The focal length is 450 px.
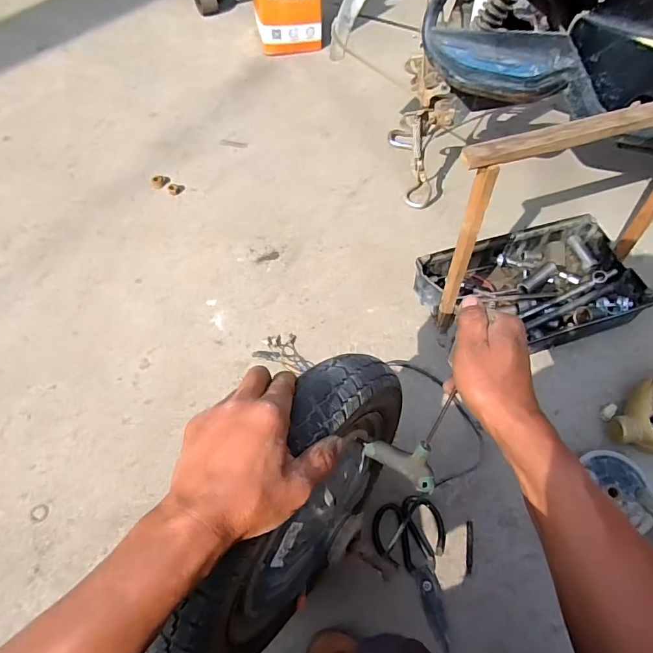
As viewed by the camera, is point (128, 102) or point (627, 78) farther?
point (128, 102)

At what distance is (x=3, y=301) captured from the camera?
32.68 inches

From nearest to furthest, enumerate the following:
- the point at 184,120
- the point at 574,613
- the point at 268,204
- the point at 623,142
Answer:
the point at 574,613 → the point at 623,142 → the point at 268,204 → the point at 184,120

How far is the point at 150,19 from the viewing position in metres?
1.259

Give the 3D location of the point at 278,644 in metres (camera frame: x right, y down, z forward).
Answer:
(-0.060, 0.407, 0.551)

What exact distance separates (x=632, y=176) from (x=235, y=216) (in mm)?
826

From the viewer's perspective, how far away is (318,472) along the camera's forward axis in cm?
32.0

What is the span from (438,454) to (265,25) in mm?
1078

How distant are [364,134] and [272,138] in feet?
0.673

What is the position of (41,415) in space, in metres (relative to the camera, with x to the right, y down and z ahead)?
(-0.436, 0.141, 0.719)

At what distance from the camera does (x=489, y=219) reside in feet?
2.966

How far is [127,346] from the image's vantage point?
783 millimetres

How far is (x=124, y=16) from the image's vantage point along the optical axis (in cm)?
126.2

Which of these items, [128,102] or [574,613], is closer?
[574,613]

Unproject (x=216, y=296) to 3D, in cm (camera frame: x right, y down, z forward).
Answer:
(-19.7, -5.2, 83.7)

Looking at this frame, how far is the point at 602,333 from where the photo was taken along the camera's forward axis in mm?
728

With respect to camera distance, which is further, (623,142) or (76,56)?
(76,56)

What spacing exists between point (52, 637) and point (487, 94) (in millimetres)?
745

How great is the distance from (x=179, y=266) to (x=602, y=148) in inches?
35.62

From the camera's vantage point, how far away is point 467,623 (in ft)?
1.797

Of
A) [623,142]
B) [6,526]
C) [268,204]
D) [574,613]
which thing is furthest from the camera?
[268,204]

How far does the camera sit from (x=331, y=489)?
1.380 ft

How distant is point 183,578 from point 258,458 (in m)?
0.078
